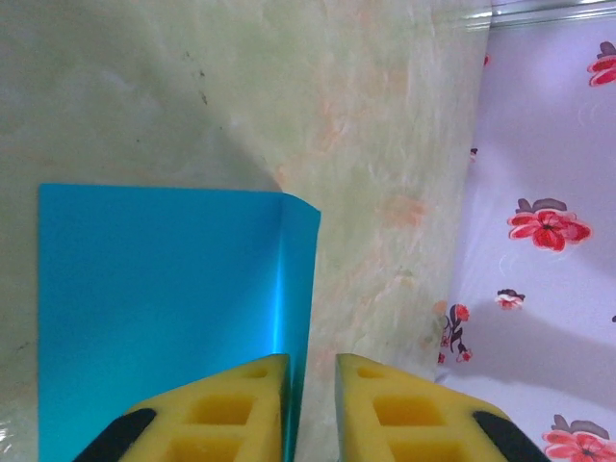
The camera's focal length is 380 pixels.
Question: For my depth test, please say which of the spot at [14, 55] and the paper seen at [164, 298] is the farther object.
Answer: paper seen at [164, 298]

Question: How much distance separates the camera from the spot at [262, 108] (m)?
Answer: 0.147

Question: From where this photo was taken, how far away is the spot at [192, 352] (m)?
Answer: 0.130

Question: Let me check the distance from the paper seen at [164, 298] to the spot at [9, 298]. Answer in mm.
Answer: 41

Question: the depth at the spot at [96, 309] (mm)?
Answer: 99

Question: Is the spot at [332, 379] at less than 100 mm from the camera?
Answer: No

